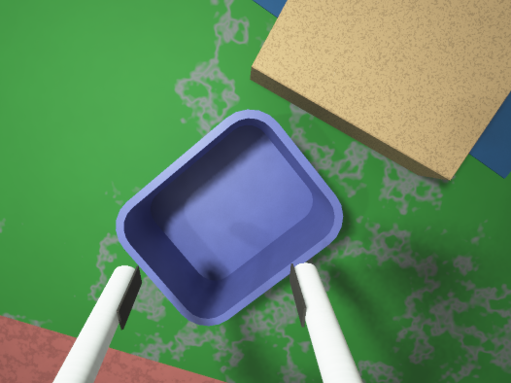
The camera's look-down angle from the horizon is 80°.
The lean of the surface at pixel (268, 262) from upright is 0°.
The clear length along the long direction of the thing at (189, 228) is 4.7 in.
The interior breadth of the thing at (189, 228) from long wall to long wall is 3.7 in.
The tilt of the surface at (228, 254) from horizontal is 0°.
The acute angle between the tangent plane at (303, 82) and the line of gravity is 90°.
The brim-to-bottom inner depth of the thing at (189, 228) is 2.1 in.
